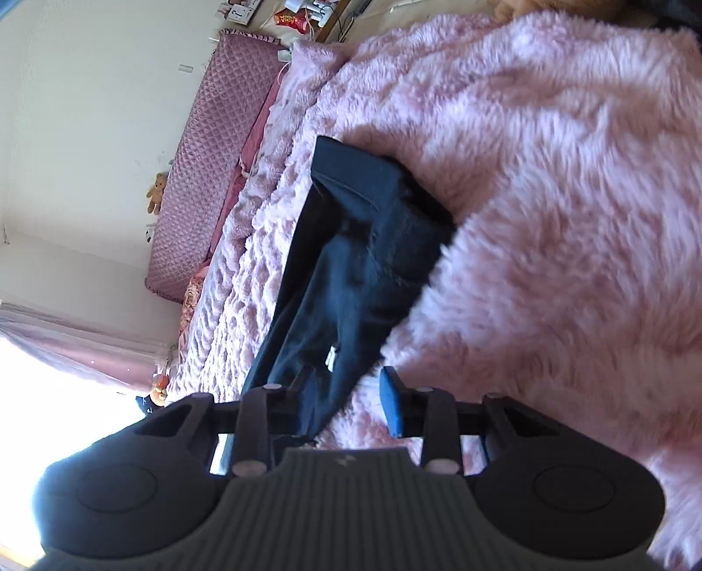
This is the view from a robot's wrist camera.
(1) Is the camera more than 200 inches away from the small teddy bear at (155, 192)?
Solution: No
(2) When you look at this picture and think about how far things are from the camera, which would you say is nearer, the surface at (555, 74) or the surface at (152, 135)? Reply in plain English.
Solution: The surface at (555, 74) is closer to the camera.
(3) Depth estimate for the surface at (100, 204), please. Reply in plain English.
Solution: Around 80.9 inches.
(4) How far away does the surface at (262, 106) sit from the point where this was shot? Reply in plain English.
Solution: Roughly 66.6 inches.
(5) Find the distance between the small teddy bear at (155, 192) and the surface at (454, 149). Reply in plain English.
Solution: About 100.8 inches, straight-line.
